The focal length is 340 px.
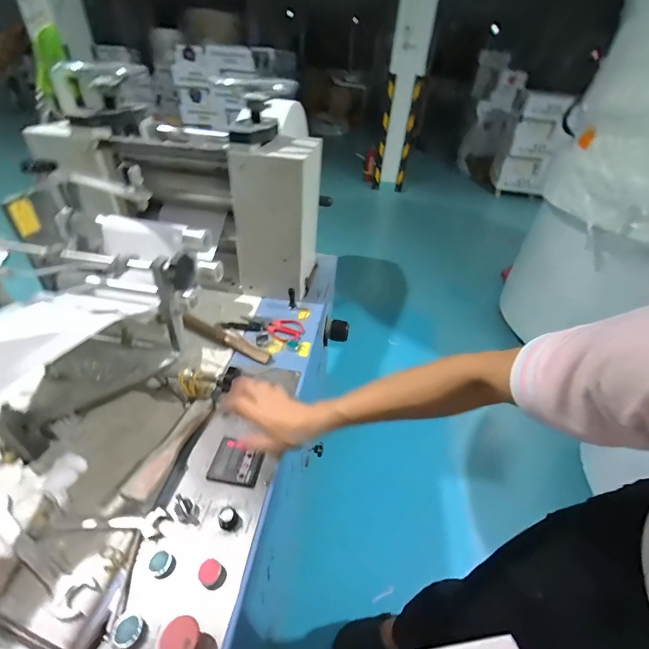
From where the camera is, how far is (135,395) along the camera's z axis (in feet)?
2.08

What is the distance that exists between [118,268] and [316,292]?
1.785ft

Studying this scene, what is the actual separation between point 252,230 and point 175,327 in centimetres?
33.8

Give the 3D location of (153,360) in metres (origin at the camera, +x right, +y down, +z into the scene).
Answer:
(-0.299, 0.062, 0.592)

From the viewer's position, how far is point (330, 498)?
4.401 feet

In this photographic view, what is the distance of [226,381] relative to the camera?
1.916 feet

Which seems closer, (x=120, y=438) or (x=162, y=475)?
(x=162, y=475)

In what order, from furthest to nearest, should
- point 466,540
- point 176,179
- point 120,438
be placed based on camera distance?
point 466,540 → point 176,179 → point 120,438

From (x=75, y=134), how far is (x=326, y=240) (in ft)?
6.27

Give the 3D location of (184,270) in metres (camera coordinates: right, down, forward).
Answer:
(-0.211, -0.081, 0.510)

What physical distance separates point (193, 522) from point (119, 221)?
1.985 ft

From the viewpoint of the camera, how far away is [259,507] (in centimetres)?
49.8

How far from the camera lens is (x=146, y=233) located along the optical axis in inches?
27.96

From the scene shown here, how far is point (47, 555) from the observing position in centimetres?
42.8

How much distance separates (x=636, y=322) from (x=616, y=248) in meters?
1.19

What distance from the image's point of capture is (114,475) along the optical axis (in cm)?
50.9

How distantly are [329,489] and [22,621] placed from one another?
1087 millimetres

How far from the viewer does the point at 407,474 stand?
130.6cm

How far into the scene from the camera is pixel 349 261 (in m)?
2.51

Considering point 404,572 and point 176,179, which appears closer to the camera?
point 176,179

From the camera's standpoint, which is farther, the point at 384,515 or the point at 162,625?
the point at 384,515

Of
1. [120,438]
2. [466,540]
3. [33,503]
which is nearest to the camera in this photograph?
[33,503]

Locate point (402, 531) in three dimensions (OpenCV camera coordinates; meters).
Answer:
(0.295, 0.780, 1.277)
